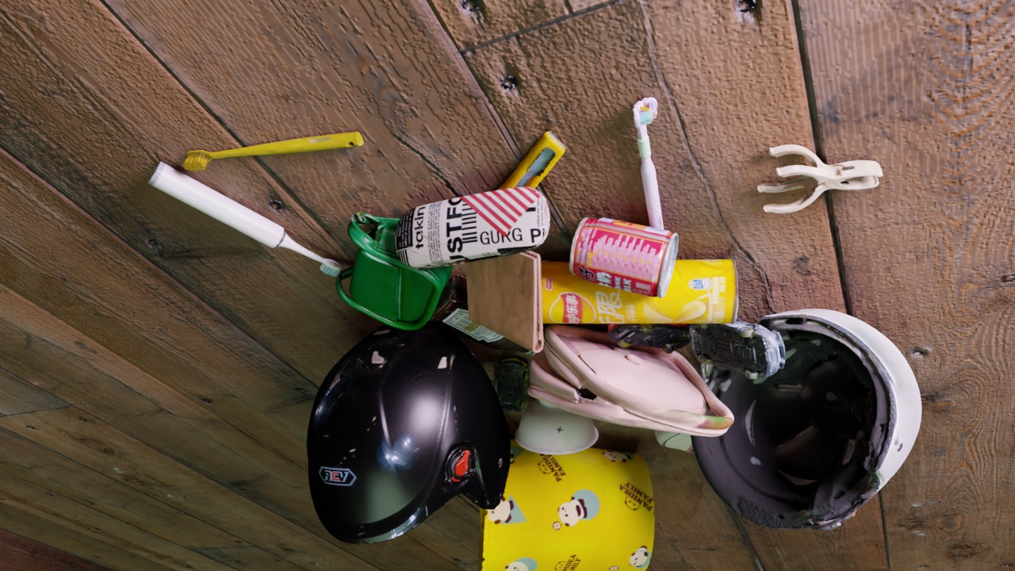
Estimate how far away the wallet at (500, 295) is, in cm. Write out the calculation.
Edge pixels: (530, 251), (530, 351)
Physical span ≈ 10.6 cm
Span in the image = 351 − 251 = 100 px
Focal length ≈ 730 px
Depth = focal length × physical span / span in the image = 730 × 10.6 / 100 = 77.4 cm
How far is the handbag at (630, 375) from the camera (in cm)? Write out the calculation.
Edge pixels: (532, 361), (734, 418)
Physical span ≈ 23.2 cm
Span in the image = √((734 − 532)² + (418 − 361)²) = 210 px
Depth = focal length × physical span / span in the image = 730 × 23.2 / 210 = 80.6 cm
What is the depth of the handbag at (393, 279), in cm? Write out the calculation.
Edge pixels: (347, 231), (451, 277)
Physical span ≈ 12.4 cm
Span in the image = √((451 − 347)² + (277 − 231)²) = 114 px
Depth = focal length × physical span / span in the image = 730 × 12.4 / 114 = 79.4 cm
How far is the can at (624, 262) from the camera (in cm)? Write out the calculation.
Edge pixels: (571, 244), (674, 266)
Physical span ≈ 10.3 cm
Span in the image = √((674 − 571)² + (266 − 244)²) = 105 px
Depth = focal length × physical span / span in the image = 730 × 10.3 / 105 = 71.6 cm
